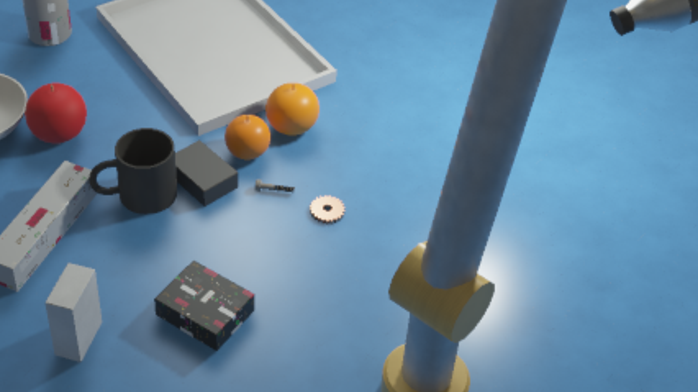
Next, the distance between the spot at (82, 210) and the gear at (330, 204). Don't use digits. Thirty-one centimetres.
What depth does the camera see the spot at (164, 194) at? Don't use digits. One hundred forty centimetres.
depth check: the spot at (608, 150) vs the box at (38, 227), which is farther The spot at (608, 150).
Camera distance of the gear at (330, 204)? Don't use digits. One hundred forty-four centimetres.
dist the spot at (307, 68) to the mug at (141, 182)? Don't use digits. Thirty-seven centimetres.
